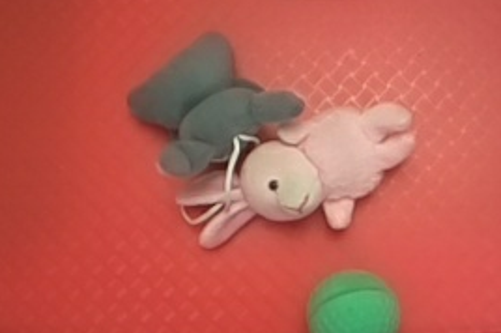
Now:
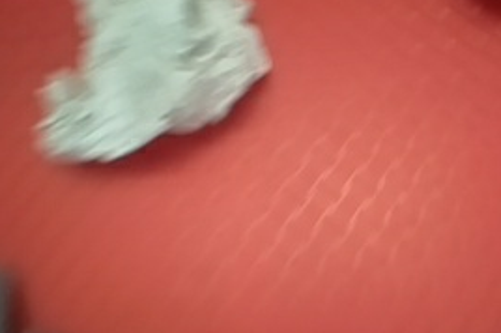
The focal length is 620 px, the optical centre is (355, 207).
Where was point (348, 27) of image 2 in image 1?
out of view
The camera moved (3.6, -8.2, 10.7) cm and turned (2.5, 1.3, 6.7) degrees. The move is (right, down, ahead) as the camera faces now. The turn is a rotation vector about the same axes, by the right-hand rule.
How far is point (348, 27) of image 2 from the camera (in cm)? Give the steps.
Same point in image 1: out of view, so can't triangulate
Depth by eye ≈ 21.9 cm
